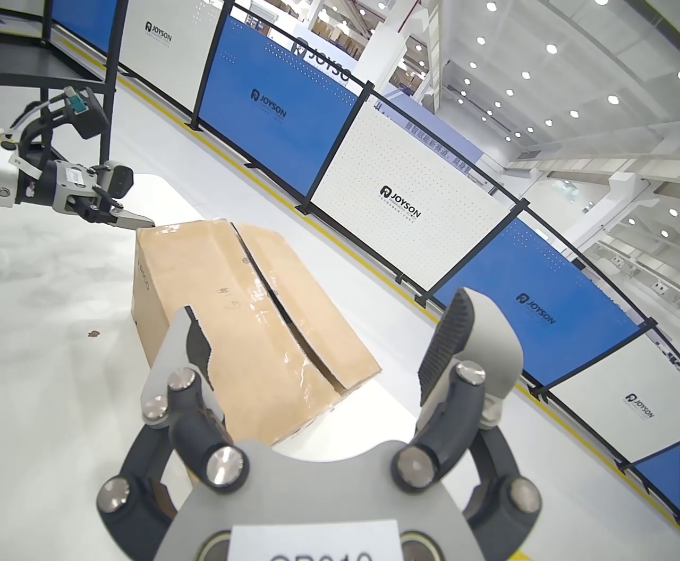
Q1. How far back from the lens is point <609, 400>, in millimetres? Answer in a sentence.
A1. The distance from the camera to point <609, 400> is 2113 mm.

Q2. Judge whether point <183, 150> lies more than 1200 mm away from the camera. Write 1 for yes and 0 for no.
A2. 1

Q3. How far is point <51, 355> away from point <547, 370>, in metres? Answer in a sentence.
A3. Taking depth into account, point <51, 355> and point <547, 370> are 3.101 m apart.

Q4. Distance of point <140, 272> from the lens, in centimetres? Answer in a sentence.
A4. Point <140, 272> sits 31.6 cm from the camera.

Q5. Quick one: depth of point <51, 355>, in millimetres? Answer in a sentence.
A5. In camera coordinates, point <51, 355> has a depth of 313 mm.

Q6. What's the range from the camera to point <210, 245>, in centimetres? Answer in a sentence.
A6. The depth of point <210, 245> is 34.2 cm.

